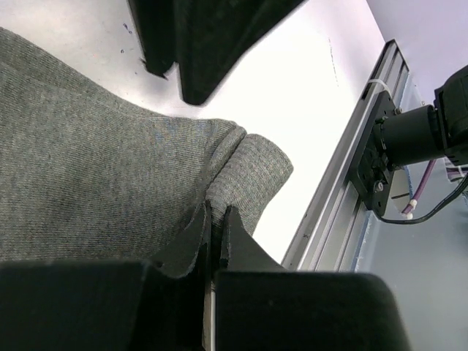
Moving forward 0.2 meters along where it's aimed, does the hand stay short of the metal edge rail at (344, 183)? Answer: no
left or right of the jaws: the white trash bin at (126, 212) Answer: white trash bin not visible
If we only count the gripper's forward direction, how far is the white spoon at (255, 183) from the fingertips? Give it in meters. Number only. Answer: not in view
